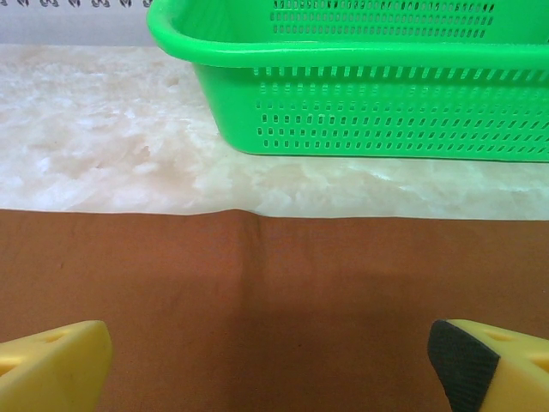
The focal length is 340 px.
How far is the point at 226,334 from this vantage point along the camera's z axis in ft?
0.557

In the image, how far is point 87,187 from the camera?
0.790 ft

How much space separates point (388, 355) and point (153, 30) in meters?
0.212

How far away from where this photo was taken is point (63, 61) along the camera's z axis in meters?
0.372

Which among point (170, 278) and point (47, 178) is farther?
point (47, 178)

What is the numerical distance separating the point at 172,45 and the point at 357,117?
0.384 feet

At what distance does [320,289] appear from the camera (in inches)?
7.37

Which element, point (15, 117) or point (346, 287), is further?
point (15, 117)

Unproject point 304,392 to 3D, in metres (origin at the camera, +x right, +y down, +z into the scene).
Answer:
(0.014, 0.083, 0.153)

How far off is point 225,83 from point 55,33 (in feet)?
1.134

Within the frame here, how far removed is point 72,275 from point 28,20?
0.380 metres

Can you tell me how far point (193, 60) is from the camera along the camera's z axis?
17.6 centimetres

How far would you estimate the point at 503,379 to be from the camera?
68 mm

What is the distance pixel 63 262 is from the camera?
0.197m

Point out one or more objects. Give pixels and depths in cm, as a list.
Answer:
- cloth (274, 293): 18.5 cm

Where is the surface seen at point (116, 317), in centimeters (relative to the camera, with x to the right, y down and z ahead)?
(-8.2, 5.6, 17.4)

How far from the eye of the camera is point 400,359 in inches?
6.39

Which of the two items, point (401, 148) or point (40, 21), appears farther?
point (40, 21)
